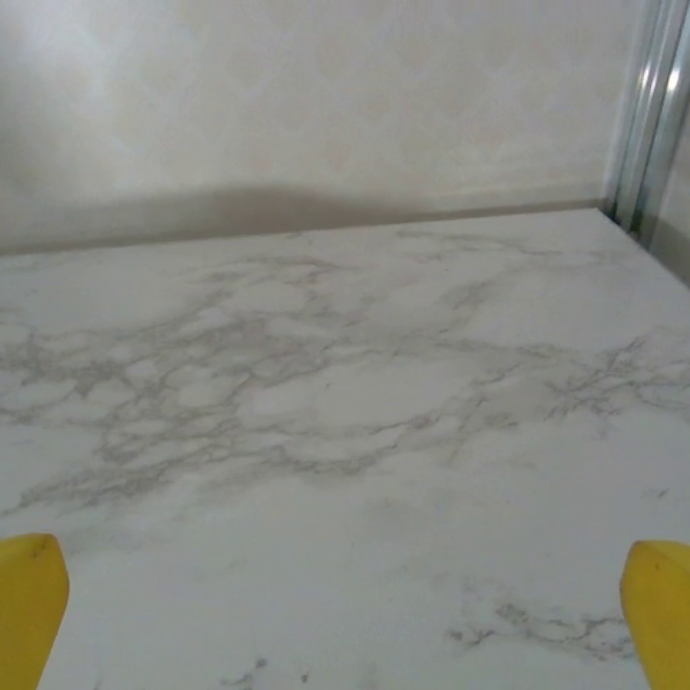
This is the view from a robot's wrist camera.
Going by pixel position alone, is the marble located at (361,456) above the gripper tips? yes
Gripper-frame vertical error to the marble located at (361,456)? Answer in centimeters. 8.1 down
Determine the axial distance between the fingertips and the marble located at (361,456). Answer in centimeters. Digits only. 14.7
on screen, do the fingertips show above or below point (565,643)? above
